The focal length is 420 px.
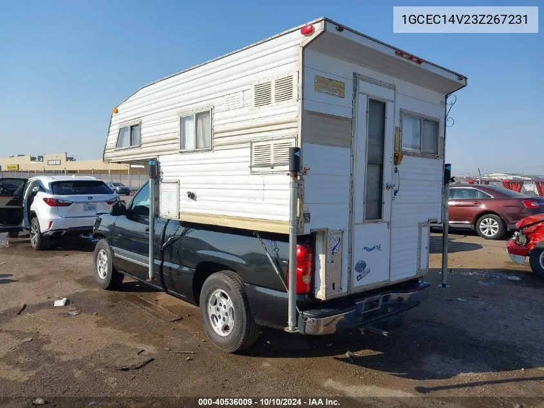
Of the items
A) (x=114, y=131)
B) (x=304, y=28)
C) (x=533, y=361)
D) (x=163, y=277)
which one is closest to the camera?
(x=304, y=28)

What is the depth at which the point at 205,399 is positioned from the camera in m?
3.42

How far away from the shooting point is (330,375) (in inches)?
152

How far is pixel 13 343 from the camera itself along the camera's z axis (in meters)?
4.50

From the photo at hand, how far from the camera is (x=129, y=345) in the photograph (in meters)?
4.49

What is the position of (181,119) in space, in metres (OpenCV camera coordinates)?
(-1.09, -1.02, 5.03)

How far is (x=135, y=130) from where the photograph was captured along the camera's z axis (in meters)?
6.09

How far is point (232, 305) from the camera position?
13.6 ft

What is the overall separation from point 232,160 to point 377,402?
259 cm

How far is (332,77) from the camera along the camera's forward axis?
3.80 m

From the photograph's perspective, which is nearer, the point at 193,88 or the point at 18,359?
the point at 18,359

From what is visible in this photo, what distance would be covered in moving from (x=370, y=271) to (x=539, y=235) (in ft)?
17.0

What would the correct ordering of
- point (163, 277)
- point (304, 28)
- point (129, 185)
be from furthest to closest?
point (129, 185), point (163, 277), point (304, 28)

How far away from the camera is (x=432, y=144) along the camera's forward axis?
5109 mm

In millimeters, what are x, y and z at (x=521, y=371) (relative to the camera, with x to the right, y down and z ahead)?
(2387, 1604, 4004)

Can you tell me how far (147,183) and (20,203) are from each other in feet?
23.2

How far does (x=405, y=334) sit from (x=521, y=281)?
151 inches

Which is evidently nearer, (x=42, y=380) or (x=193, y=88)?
(x=42, y=380)

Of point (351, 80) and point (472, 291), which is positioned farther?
point (472, 291)

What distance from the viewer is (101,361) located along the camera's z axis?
4102mm

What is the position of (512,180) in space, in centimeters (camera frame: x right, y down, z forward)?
(1557, -150, 2709)

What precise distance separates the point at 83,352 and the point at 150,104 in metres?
3.20

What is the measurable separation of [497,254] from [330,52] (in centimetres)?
806
